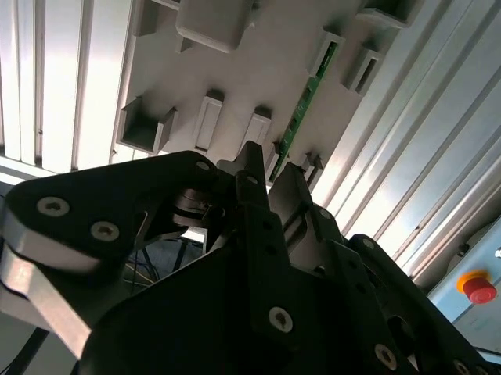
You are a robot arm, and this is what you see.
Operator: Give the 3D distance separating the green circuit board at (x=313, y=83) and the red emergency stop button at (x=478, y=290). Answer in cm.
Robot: 28.7
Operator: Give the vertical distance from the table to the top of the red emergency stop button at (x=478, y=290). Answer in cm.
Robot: 6.4
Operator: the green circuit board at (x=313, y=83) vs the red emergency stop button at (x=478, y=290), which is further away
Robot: red emergency stop button
